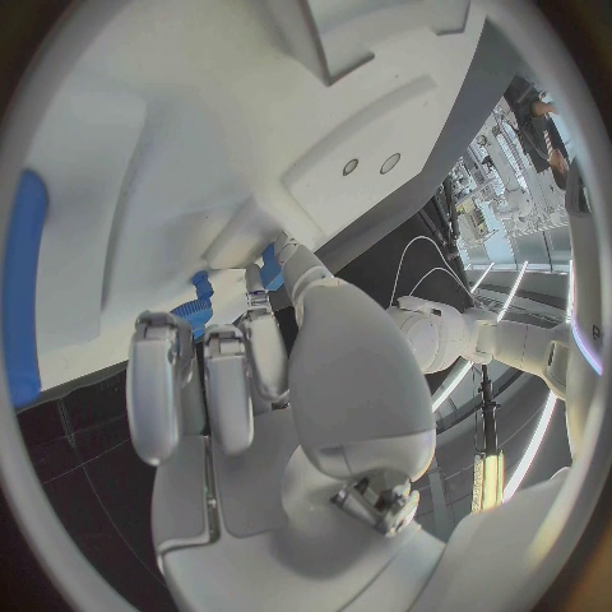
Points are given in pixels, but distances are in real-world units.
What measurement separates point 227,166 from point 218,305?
167 mm

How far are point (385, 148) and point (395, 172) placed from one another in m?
0.061

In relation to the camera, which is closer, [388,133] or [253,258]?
[388,133]

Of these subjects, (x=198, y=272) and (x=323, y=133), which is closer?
(x=323, y=133)

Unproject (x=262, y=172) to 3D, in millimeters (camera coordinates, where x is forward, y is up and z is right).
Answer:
(77, 55, -20)

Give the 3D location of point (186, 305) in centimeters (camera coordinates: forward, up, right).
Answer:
(14.0, 0.0, -10.7)

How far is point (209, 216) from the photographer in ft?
0.261

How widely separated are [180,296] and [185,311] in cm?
1.9

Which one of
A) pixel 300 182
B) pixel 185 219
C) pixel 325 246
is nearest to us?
pixel 185 219

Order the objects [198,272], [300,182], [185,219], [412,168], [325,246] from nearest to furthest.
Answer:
[185,219]
[300,182]
[198,272]
[412,168]
[325,246]

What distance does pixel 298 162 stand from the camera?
8.4 centimetres

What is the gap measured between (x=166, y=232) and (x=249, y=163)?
0.049 m

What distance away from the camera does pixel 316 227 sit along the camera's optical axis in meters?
0.172

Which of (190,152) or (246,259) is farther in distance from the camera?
(246,259)

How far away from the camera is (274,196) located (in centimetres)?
9.9

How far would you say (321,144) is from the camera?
7.8 centimetres

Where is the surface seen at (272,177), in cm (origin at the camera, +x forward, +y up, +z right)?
(8.4, 5.6, -1.6)

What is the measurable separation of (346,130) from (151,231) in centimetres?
10.7

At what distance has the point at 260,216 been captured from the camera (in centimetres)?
10.0

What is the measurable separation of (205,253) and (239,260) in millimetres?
28

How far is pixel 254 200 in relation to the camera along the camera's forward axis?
0.089 metres

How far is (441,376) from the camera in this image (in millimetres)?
1028

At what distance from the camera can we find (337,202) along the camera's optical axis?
0.135 metres
